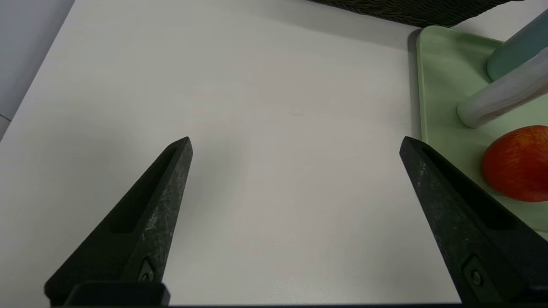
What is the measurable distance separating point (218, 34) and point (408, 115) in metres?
0.26

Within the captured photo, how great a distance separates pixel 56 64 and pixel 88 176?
0.443ft

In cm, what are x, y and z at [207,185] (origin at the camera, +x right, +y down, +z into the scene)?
(-6.5, 3.1, 27.7)

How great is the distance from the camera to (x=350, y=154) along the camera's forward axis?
314 mm

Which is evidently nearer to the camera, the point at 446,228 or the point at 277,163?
the point at 446,228

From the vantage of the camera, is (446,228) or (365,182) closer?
(446,228)

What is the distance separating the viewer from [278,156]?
0.981 feet

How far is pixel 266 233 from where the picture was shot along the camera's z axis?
0.887 ft

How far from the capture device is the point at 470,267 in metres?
0.08

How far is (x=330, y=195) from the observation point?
0.29 m

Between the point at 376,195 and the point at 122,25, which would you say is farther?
the point at 122,25

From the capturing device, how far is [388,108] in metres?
0.34

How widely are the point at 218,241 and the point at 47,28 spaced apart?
0.29 meters

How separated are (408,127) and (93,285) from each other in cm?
35.0

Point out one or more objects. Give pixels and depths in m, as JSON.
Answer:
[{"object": "white worktop", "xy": [257, 107], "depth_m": 0.315}]

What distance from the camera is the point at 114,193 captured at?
0.855ft

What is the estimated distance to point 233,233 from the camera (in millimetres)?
266

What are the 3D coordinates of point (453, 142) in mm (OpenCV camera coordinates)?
(218, -14, 339)
